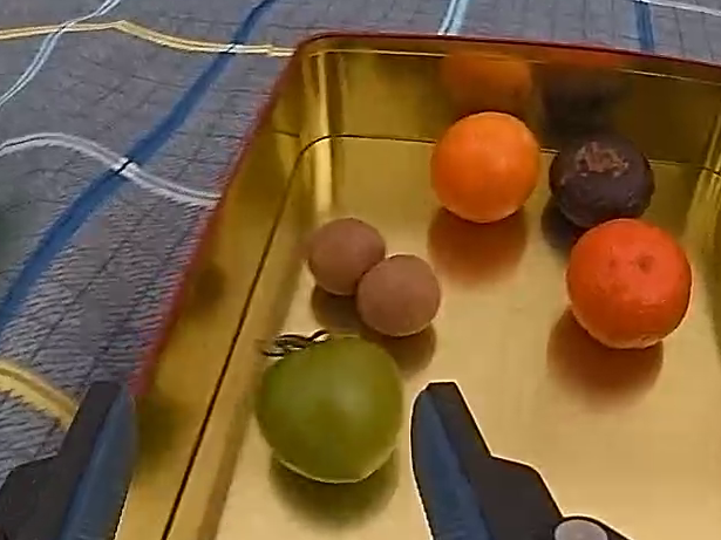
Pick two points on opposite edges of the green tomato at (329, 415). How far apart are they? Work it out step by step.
Real span: about 3.6 cm
Endpoints: (329, 339), (329, 482)
Span in pixels = 482 - 339 = 143 px
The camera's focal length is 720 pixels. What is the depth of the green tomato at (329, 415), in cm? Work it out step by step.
Depth = focal length * real span / span in pixels = 720 * 3.6 / 143 = 18.1 cm
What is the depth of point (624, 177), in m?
0.224
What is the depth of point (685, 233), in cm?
23.4
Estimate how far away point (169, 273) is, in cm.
24.8
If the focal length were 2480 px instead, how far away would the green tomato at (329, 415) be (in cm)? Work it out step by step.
Depth = focal length * real span / span in pixels = 2480 * 3.6 / 143 = 62.4 cm
